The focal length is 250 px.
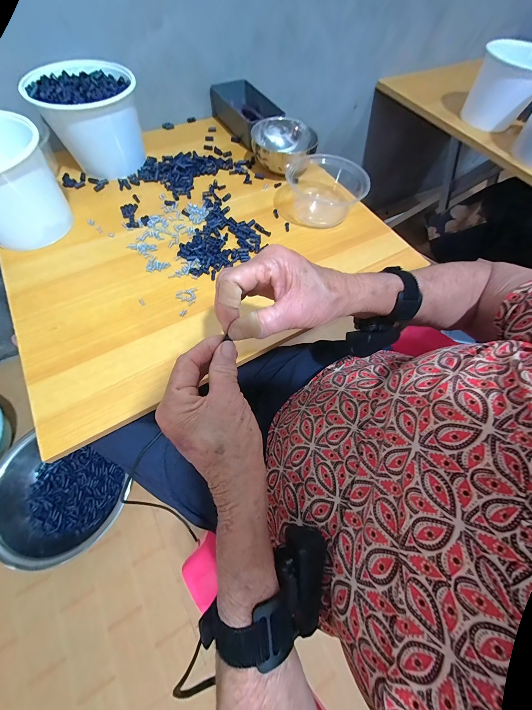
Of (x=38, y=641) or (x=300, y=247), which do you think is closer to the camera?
(x=300, y=247)

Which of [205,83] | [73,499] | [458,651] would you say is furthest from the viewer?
[73,499]

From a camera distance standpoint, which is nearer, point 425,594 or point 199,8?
point 425,594

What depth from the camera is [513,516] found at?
147 mm

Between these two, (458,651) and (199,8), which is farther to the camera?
(199,8)

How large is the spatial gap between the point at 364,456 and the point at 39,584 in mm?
857

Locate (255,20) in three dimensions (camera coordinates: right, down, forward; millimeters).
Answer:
(-20, -670, 498)

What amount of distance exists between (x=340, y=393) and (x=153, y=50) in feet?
2.28

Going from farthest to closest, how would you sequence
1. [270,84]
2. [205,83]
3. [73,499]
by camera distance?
[73,499] > [270,84] > [205,83]

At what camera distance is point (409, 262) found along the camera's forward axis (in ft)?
1.39

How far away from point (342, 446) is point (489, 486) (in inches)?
4.19

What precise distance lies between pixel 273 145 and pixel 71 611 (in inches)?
44.16

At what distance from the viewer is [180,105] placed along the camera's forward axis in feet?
1.79

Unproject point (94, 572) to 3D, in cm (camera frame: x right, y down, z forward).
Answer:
(-42.3, 53.6, 61.3)

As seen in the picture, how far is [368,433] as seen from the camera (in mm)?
238

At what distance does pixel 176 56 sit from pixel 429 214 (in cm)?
120.2

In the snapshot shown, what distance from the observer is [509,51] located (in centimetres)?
54.3

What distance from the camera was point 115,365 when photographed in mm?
314

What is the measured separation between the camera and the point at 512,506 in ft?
0.49

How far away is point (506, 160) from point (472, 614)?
2.836ft

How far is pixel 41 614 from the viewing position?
56.7 cm

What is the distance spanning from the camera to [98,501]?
0.66 meters

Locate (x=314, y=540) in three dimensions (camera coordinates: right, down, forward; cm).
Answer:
(4.2, 16.2, 21.6)
